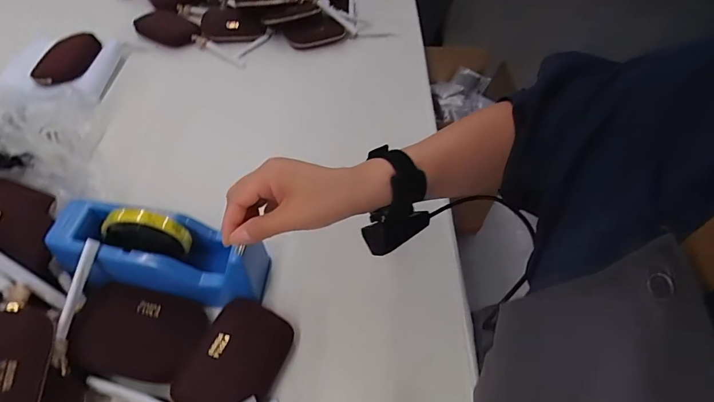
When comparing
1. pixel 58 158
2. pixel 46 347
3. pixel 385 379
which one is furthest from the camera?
pixel 58 158

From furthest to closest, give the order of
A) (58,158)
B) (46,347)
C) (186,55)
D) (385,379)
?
(186,55)
(58,158)
(385,379)
(46,347)

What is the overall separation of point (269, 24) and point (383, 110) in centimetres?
28.0

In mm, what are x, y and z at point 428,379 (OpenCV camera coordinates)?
(81, 202, 451)

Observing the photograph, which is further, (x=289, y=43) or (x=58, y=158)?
(x=289, y=43)

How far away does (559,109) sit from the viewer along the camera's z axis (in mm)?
349

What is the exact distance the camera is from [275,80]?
0.778 metres

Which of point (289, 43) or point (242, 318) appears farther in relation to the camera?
point (289, 43)

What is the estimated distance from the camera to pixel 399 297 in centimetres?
48.2

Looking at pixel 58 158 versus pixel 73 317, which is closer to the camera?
pixel 73 317

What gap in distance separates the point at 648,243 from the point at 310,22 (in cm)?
71.9

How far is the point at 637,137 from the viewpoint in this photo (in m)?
0.270

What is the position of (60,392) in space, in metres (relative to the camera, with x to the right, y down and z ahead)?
(-0.262, 0.169, 0.351)

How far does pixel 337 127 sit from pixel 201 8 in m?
0.376

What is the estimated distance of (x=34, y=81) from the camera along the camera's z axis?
24.29 inches

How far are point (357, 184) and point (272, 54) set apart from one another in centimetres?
51.0

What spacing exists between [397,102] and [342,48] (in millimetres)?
152

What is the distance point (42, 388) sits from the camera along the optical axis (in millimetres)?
336

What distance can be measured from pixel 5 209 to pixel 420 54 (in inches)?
28.60

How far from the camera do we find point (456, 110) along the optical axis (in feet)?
4.361

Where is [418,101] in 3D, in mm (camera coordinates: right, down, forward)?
(127, -205, 819)

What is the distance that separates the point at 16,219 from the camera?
38.6 cm

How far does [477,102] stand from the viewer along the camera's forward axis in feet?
4.250
